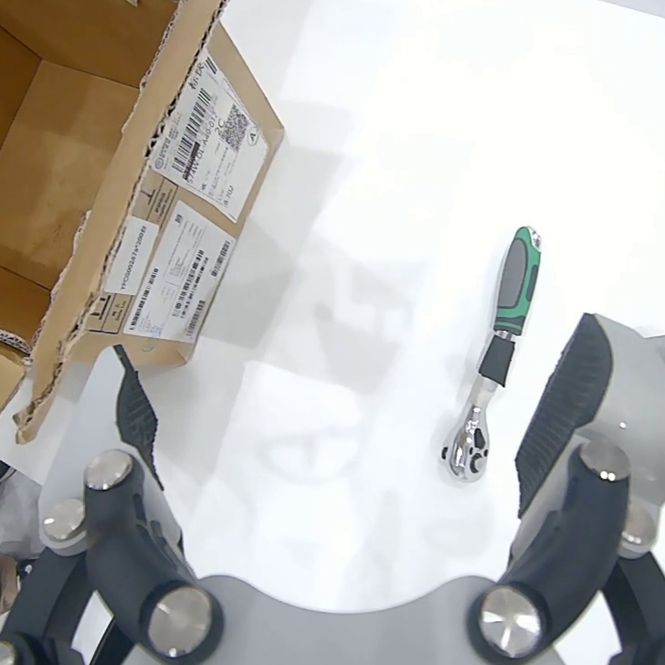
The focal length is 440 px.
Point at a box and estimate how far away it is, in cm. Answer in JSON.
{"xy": [39, 139], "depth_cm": 43.2}
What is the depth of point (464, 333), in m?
0.362
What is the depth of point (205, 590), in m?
0.058
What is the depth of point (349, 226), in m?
0.388
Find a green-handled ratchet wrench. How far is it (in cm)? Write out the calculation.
Position in the image: (466, 453)
Edges: (457, 479), (528, 227)
Apparent size = √((528 − 457)² + (479 − 227)²) = 262 px
Actual size ≈ 20.2 cm
Distance from the camera = focal length × actual size / apparent size = 440 × 20.2 / 262 = 33.9 cm
